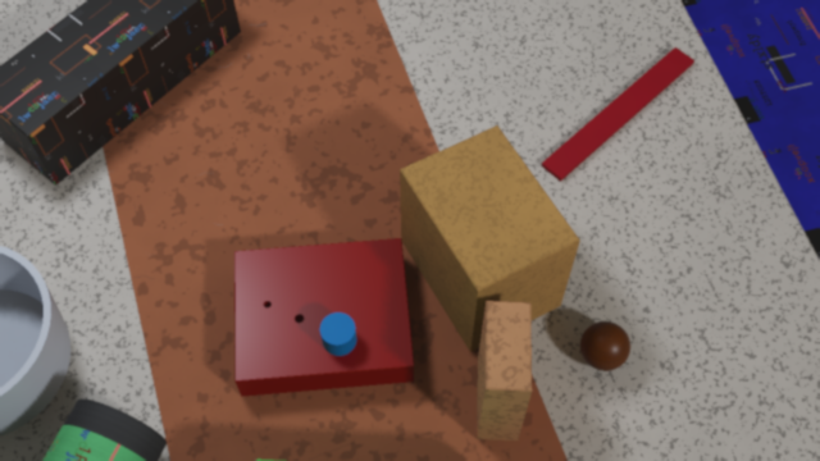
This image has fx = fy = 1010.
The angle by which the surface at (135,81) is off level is 90°.
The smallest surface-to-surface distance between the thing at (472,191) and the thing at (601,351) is 23 mm.
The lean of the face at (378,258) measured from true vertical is 90°.
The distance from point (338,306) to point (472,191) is 101 mm.
